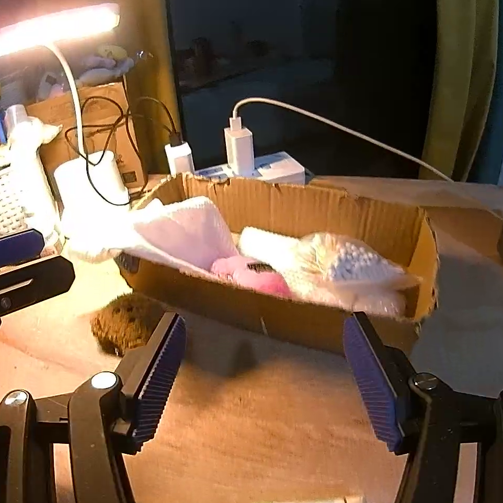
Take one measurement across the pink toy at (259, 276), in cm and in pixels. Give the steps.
Physical size ≈ 6.5 cm
Endpoints: (213, 262), (286, 284)
Apparent size = √((286 − 213)² + (284 − 262)²) = 76 px
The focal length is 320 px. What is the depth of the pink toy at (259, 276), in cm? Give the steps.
Distance = focal length × physical size ÷ apparent size = 320 × 6.5 ÷ 76 = 27.4 cm
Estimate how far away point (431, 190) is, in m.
0.415
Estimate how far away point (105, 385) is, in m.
0.070
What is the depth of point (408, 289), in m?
0.226
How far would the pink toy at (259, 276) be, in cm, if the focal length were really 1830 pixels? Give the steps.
Distance = focal length × physical size ÷ apparent size = 1830 × 6.5 ÷ 76 = 156.5 cm
